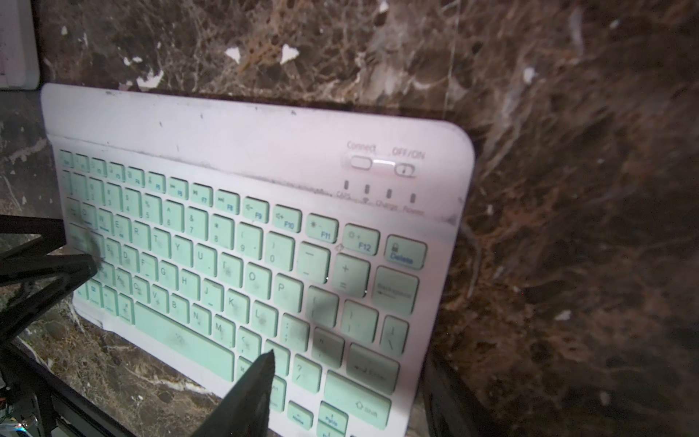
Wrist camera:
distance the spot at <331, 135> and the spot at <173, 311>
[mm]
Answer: 128 mm
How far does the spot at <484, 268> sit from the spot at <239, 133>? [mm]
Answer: Just about 106 mm.
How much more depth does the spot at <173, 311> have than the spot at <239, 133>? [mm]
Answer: Just about 33 mm.
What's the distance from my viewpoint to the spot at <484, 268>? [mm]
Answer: About 82 mm.
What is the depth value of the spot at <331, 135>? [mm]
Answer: It's roughly 88 mm from the lens.
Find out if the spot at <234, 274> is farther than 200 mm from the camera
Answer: No.
